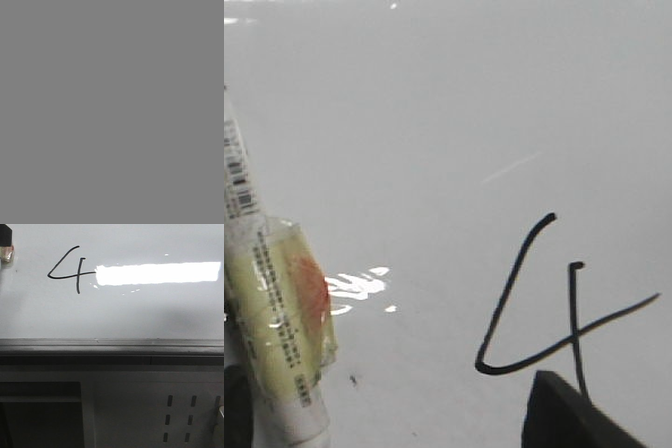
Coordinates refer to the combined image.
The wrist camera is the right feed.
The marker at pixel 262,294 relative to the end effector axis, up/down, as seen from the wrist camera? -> Up: 0.7 cm.
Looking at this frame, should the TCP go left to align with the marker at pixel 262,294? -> Yes.
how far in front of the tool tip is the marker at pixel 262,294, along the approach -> About 4.1 cm.
